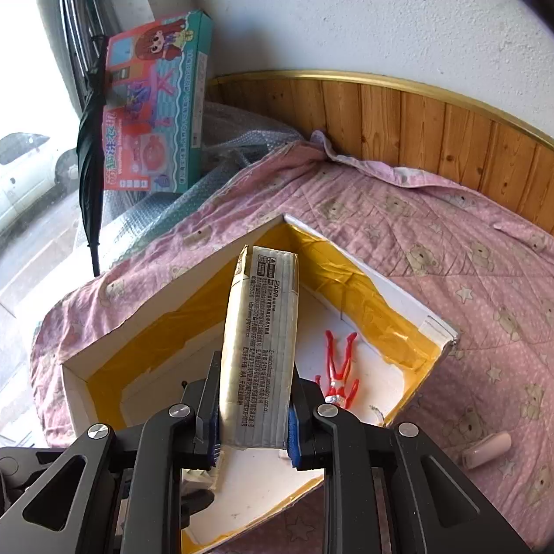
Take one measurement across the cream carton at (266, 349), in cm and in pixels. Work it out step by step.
Actual size ≈ 2.5 cm
Endpoints: (222, 345), (294, 352)
Size in pixels = sqrt((294 - 222)^2 + (352 - 345)^2) = 72 px
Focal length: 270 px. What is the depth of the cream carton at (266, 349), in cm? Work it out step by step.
Distance from the camera = focal length * actual size / size in pixels = 270 * 2.5 / 72 = 9.4 cm
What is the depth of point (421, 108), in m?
0.335
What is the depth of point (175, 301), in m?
0.283
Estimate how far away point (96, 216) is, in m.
0.501
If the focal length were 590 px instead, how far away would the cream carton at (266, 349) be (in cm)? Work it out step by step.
Distance from the camera = focal length * actual size / size in pixels = 590 * 2.5 / 72 = 20.5 cm
